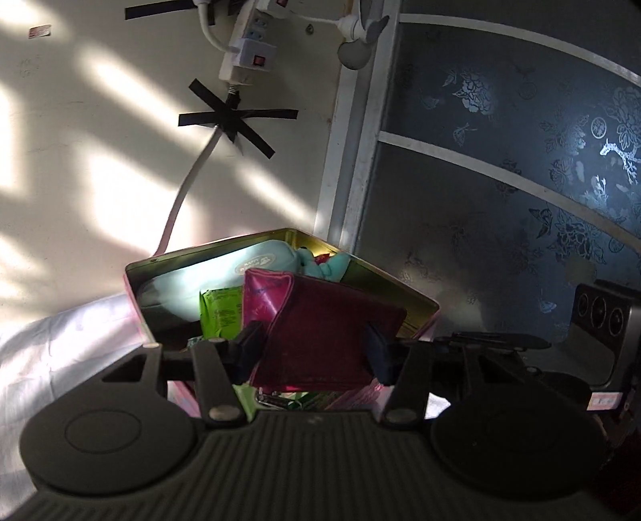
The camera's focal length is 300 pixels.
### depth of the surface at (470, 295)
Approximately 532 mm.

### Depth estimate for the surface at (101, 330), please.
Approximately 310 mm.

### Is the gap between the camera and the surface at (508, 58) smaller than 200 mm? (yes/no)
No.

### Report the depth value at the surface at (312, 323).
Approximately 129 mm.

